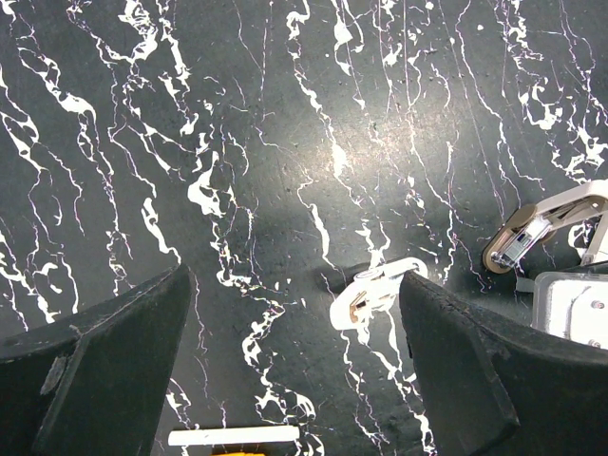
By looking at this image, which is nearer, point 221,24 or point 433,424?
point 433,424

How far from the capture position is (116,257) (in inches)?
13.46

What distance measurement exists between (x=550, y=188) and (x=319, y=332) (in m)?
0.249

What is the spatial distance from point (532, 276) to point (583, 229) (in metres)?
0.064

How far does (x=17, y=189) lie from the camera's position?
336 mm

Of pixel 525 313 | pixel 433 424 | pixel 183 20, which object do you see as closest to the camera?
pixel 433 424

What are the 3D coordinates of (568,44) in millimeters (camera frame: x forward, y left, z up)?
(326, -240, 165)

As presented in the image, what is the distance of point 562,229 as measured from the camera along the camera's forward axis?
34.0 centimetres

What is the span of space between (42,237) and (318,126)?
0.897 ft

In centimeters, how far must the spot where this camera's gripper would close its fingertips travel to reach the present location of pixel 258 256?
19.5

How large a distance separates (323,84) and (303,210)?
0.113 metres

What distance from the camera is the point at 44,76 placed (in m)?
0.328

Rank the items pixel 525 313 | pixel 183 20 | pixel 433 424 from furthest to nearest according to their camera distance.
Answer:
pixel 525 313 → pixel 183 20 → pixel 433 424

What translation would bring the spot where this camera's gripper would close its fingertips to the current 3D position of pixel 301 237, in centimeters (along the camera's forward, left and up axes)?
(19.1, -0.6, 1.3)

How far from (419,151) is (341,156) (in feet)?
0.230

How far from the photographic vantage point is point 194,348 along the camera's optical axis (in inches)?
13.76

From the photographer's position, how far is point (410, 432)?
357 mm

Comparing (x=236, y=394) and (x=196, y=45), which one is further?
(x=236, y=394)

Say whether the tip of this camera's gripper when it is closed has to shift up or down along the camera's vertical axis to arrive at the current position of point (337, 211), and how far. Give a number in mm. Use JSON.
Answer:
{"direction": "up", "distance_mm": 36}

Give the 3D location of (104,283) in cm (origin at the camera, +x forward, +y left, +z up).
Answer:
(34.4, 17.8, -5.0)

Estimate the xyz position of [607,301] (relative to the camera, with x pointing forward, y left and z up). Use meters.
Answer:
(0.180, -0.152, -0.035)

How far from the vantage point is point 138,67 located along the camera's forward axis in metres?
0.327

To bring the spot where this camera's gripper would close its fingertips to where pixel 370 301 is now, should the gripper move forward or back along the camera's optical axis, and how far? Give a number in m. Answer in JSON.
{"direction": "forward", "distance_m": 0.160}

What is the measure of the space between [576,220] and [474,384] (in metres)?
0.287

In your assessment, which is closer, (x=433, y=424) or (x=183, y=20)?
(x=433, y=424)

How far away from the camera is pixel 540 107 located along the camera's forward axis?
0.331 metres

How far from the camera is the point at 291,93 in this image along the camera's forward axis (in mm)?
329
